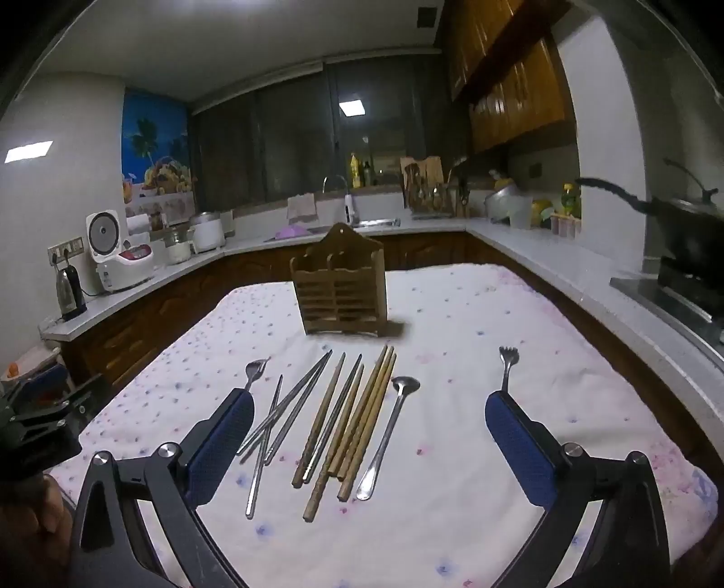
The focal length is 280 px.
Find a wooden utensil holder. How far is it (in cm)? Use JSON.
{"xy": [340, 286], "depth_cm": 44.6}
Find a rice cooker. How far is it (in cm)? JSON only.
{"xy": [204, 233], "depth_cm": 163.9}
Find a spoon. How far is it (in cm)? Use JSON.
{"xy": [406, 384], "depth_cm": 33.3}
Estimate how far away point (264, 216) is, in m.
1.987
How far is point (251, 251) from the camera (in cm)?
152.4
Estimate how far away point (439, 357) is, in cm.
38.2
